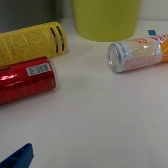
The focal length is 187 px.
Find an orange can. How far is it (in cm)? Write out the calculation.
Location: (144, 52)
Edges: (142, 38), (147, 65)
Apparent size = sqrt((147 - 142)^2 + (65 - 38)^2) = 27 px
Actual size: about 4.9 cm
Distance = focal length * actual size / apparent size = 187 * 4.9 / 27 = 33.9 cm
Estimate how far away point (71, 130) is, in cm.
23.7
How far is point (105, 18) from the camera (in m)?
0.409
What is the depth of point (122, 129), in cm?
24.0
